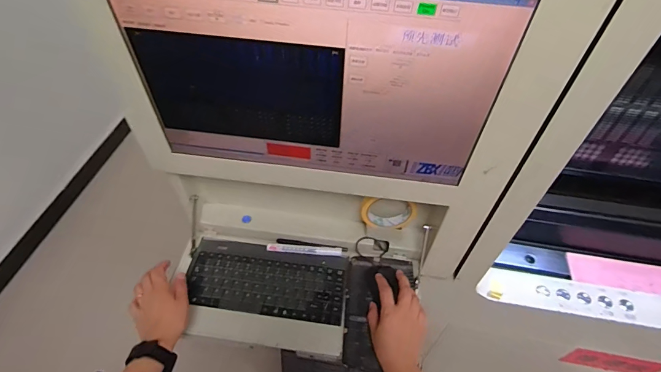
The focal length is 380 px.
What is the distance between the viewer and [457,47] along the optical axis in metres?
0.369

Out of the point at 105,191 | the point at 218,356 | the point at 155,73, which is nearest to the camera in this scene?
the point at 155,73

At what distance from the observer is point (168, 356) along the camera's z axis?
0.516 m

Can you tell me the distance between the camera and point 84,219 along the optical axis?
1678 millimetres

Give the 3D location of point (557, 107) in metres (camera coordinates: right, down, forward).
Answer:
(0.242, -0.083, 0.402)

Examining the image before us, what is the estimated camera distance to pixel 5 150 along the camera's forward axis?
1210 mm

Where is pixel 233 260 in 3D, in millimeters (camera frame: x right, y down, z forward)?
(-178, 138, 697)

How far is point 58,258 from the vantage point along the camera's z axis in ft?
5.259

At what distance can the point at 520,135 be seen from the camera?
1.437ft

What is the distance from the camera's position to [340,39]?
0.379m

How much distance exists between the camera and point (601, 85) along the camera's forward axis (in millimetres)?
373

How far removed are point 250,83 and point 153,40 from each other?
0.112 m

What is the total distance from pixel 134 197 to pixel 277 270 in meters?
1.441

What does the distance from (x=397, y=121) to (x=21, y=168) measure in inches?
56.47

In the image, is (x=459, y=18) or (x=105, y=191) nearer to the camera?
(x=459, y=18)

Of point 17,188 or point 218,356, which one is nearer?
point 218,356

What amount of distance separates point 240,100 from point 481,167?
1.033 ft

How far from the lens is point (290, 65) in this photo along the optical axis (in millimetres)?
416

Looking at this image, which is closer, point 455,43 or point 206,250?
point 455,43

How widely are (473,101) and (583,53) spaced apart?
105mm

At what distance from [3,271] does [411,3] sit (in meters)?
1.707

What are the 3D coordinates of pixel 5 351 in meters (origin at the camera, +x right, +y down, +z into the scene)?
(-1.237, 0.630, 1.438)

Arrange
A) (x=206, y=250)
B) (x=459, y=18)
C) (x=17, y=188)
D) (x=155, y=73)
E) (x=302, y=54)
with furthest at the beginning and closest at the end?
(x=17, y=188)
(x=206, y=250)
(x=155, y=73)
(x=302, y=54)
(x=459, y=18)
